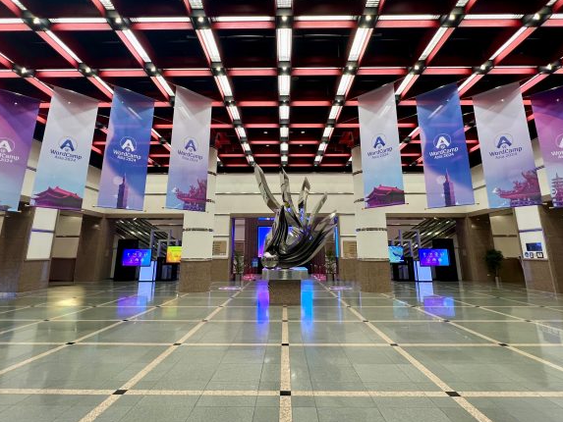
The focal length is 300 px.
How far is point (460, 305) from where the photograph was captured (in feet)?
31.2

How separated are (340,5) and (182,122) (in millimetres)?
5263

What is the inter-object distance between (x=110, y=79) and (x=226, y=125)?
4.43 metres

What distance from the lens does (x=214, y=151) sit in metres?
14.1

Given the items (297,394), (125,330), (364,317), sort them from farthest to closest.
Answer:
(364,317)
(125,330)
(297,394)

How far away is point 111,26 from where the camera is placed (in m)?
6.46

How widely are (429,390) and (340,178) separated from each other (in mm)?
15964

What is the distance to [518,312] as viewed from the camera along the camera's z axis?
27.0ft

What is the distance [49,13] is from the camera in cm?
612

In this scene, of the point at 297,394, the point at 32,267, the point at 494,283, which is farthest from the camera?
the point at 494,283

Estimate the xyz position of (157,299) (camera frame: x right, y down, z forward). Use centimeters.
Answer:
(-429, 301, 1074)

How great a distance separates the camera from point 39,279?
40.8 ft

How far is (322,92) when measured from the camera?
1005 centimetres

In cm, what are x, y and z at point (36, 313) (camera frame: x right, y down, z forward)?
(-639, 263, 814)

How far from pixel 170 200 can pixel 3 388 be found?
5361mm

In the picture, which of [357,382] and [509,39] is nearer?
[357,382]

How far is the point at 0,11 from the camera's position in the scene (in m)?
6.12

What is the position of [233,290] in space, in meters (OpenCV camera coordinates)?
(-2.07, 3.38, 13.35)

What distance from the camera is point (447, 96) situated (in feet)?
25.9

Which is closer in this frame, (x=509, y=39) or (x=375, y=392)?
(x=375, y=392)

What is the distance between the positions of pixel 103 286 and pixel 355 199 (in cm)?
1314

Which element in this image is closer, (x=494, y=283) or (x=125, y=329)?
(x=125, y=329)

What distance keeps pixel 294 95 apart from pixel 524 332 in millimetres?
8656
